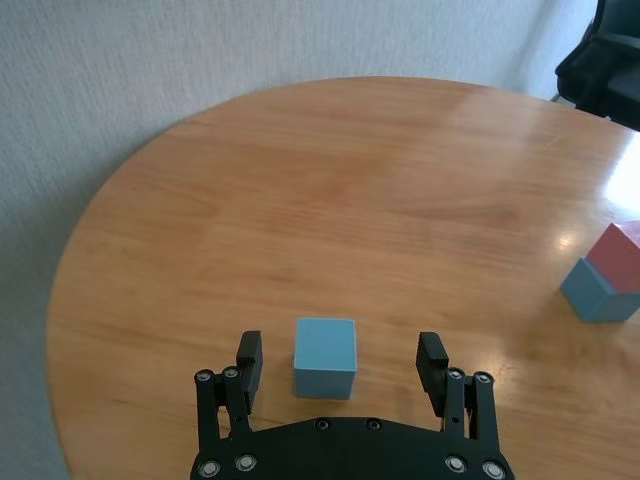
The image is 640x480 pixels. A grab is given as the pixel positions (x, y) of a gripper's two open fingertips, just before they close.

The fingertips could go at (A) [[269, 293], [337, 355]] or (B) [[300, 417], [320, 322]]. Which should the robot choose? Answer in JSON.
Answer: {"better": "B", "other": "finger_hits_object"}

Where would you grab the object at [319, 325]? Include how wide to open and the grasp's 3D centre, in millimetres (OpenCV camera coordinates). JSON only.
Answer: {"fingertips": [[276, 364], [372, 367]], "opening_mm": 52, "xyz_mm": [5, 66, 213]}

